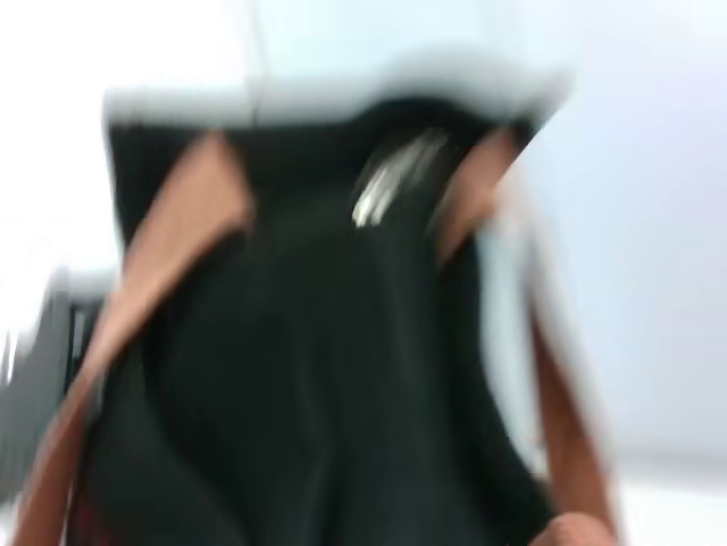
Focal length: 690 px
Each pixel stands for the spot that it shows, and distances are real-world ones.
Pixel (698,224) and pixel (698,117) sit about 0.060m from each other.
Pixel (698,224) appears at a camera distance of 0.398m.
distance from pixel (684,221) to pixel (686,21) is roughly 0.109m
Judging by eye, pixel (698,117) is 0.385m from the camera.
